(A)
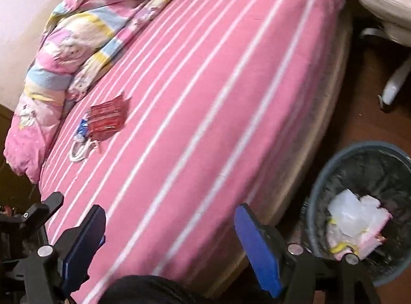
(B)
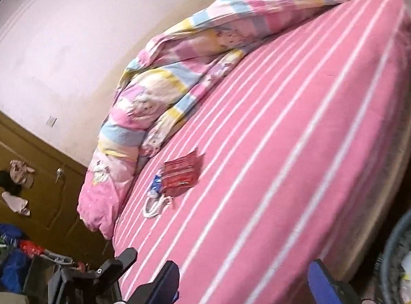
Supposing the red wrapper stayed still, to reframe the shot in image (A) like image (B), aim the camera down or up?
Up.
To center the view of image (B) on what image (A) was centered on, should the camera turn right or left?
Right.
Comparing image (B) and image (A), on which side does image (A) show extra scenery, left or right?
Right.
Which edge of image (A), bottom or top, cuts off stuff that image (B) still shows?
Top.
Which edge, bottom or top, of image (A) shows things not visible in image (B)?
Bottom.
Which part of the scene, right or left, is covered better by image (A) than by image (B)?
Right.
